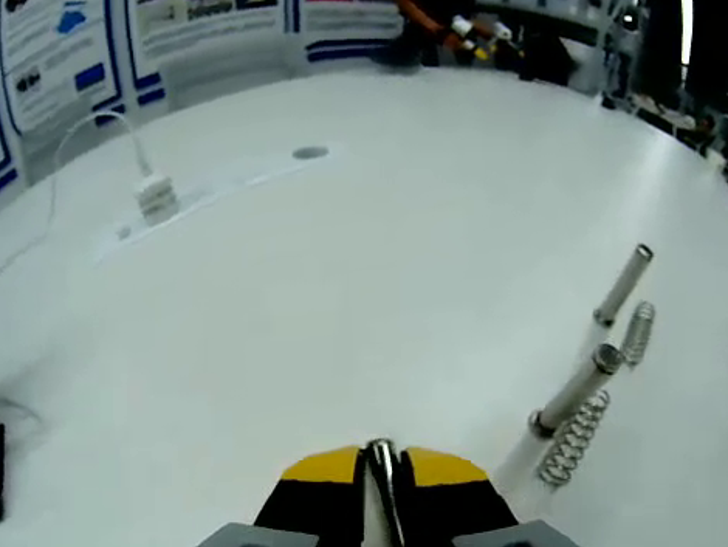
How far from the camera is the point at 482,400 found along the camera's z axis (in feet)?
0.443

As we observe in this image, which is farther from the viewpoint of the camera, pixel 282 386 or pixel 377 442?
pixel 282 386

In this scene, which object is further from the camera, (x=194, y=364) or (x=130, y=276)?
(x=130, y=276)

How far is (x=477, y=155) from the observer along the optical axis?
0.346 metres

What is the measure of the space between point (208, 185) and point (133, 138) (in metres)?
0.099

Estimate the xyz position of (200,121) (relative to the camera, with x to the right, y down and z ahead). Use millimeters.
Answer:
(-314, -295, 528)

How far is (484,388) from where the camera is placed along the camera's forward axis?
0.459ft

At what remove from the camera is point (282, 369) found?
150 millimetres

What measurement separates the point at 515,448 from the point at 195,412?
146 mm

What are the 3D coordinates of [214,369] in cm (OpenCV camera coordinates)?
(-7.6, 4.7, 14.9)

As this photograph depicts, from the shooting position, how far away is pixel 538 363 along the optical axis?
0.485 ft

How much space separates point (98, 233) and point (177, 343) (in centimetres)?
20.9

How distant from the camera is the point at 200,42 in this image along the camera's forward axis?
132.9 cm

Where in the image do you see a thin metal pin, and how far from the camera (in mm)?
[381, 485], 102 mm

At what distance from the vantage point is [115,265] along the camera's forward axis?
0.213 metres

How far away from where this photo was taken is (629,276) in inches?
5.47

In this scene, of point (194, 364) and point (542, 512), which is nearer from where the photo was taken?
point (542, 512)

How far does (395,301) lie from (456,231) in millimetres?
84
